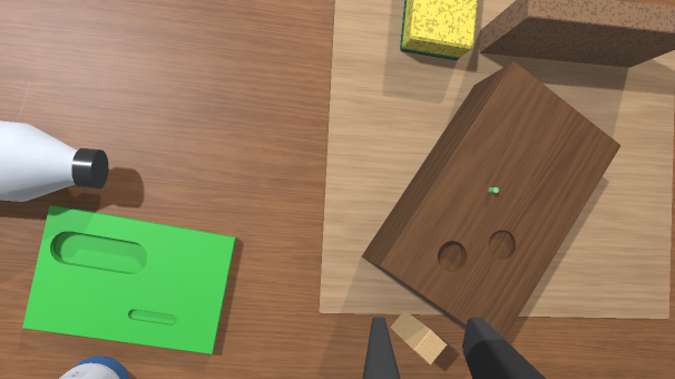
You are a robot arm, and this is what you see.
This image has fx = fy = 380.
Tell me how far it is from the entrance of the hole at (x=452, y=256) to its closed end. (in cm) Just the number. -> 0.9
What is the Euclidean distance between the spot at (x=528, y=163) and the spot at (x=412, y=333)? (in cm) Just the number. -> 16.4
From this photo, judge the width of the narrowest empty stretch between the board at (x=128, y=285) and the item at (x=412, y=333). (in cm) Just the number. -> 15.0
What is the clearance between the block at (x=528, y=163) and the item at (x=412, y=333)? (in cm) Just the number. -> 1.8
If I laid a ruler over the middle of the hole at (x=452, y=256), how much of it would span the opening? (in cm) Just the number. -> 2.4
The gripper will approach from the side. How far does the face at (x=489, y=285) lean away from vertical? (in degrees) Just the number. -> 90
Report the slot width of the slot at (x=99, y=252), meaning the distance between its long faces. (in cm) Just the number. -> 2.6
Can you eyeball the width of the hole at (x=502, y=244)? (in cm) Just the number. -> 2.3
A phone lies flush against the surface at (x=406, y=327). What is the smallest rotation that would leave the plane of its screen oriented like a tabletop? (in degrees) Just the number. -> 90
